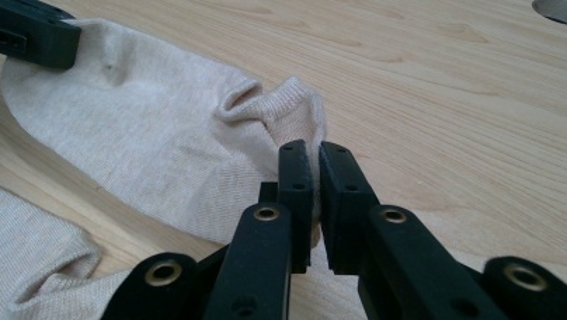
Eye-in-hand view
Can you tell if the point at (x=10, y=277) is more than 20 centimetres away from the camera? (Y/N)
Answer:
N
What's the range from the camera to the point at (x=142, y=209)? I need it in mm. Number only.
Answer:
111
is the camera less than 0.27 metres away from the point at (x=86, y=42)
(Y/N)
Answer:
Y
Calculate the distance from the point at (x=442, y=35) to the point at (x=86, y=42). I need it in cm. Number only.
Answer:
24.1
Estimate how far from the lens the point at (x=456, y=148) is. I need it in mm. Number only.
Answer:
167
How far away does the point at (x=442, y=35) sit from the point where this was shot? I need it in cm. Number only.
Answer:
23.5
